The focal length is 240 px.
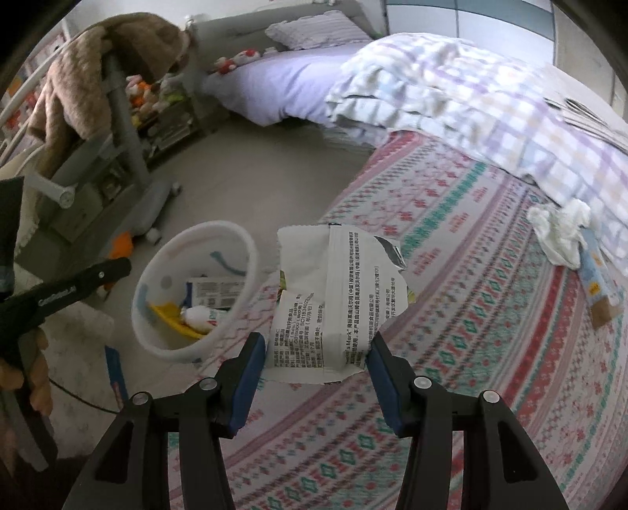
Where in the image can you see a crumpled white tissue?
(561, 232)

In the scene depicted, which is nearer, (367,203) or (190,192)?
(367,203)

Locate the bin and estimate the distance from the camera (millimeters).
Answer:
(236, 235), 282 millimeters

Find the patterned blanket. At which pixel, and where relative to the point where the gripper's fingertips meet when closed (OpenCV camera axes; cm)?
(471,314), offset (13.0, -0.4, 4.3)

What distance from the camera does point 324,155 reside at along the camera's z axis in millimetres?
867

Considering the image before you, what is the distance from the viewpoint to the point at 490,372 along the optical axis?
0.145m

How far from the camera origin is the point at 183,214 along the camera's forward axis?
82.6cm

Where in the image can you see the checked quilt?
(471, 90)

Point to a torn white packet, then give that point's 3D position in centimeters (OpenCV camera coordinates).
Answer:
[334, 290], at (0.8, 0.7, 11.2)

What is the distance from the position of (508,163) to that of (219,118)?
67.77 inches

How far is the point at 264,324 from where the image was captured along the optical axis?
0.649 feet

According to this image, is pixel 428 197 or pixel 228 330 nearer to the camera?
pixel 228 330

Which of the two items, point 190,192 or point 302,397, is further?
point 190,192

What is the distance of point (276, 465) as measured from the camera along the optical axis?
0.135 m

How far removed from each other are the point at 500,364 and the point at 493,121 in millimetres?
290

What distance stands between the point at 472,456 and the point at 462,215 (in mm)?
245

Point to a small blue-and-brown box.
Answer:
(601, 286)

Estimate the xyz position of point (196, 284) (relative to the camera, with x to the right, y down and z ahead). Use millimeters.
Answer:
(-164, 11, 304)

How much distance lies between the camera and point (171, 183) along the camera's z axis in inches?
34.53

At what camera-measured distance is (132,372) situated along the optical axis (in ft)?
1.682

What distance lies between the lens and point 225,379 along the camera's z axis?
7.7 centimetres

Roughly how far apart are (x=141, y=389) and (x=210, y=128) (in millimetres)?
1565

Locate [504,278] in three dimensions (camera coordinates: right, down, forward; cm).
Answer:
(18.2, 0.2, 18.2)
